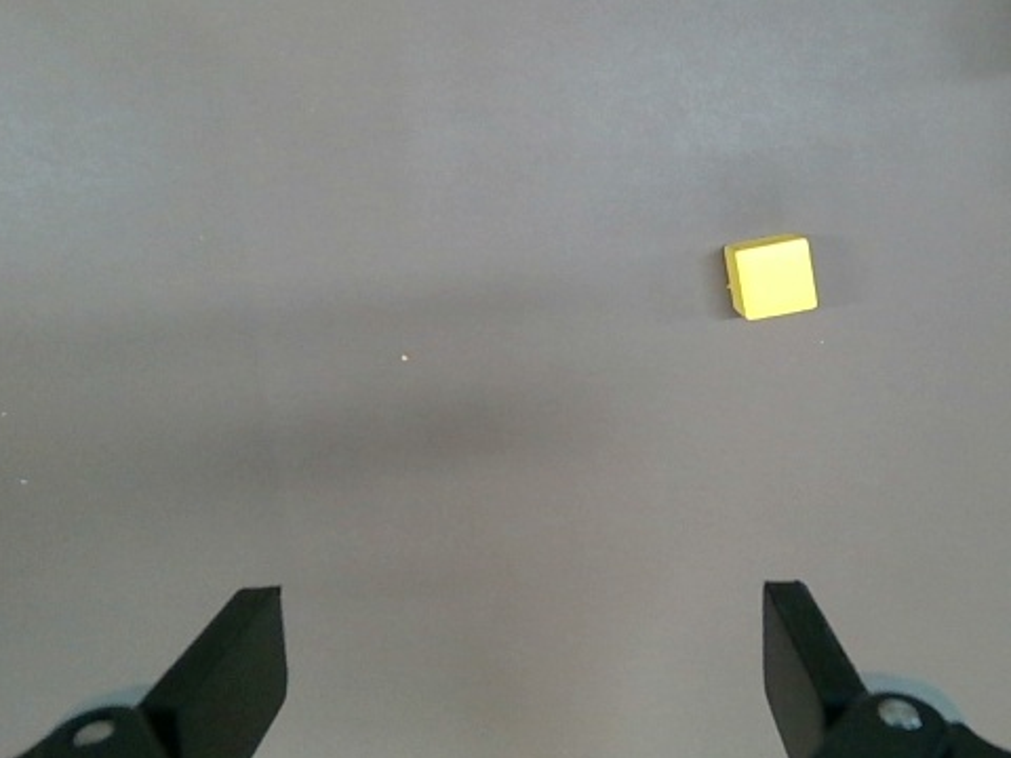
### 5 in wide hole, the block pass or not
Yes

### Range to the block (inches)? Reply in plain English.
I'd say 21.4 in.

